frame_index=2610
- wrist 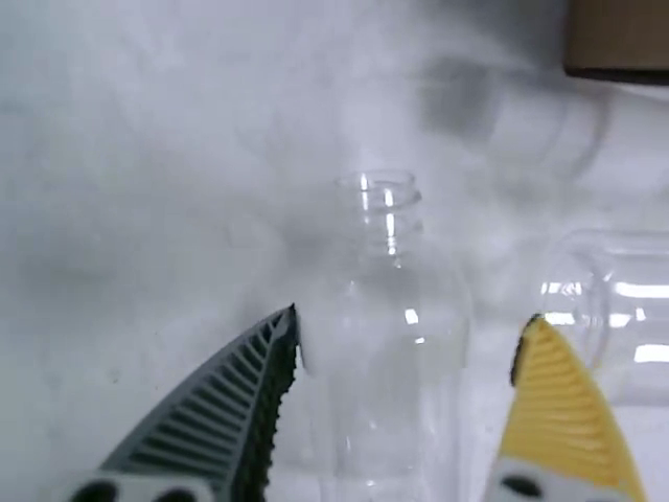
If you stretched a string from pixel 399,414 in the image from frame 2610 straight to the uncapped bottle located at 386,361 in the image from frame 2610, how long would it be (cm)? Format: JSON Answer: {"value_cm": 1.9}
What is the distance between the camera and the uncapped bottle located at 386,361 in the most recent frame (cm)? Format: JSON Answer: {"value_cm": 13.7}
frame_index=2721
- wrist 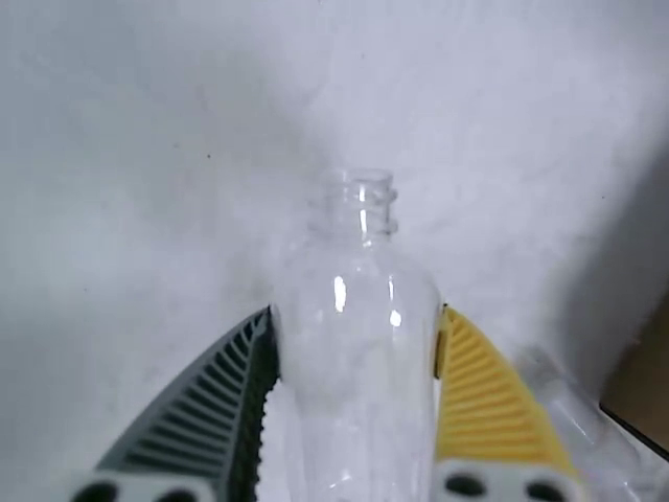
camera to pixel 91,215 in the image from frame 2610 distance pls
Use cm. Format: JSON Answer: {"value_cm": 13.1}
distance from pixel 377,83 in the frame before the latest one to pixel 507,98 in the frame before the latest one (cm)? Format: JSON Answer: {"value_cm": 3.2}
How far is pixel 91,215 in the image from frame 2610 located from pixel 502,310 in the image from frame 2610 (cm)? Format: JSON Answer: {"value_cm": 12.0}
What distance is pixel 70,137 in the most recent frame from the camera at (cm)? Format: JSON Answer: {"value_cm": 16.8}
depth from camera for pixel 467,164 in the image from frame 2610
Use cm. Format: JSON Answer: {"value_cm": 12.5}
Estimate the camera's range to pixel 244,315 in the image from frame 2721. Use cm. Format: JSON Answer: {"value_cm": 17.7}
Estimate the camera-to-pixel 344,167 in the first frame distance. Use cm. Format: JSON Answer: {"value_cm": 12.6}
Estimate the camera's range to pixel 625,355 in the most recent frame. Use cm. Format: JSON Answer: {"value_cm": 18.7}
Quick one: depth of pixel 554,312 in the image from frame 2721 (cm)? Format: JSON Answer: {"value_cm": 18.4}
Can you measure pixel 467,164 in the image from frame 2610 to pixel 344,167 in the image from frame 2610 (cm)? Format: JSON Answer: {"value_cm": 3.3}
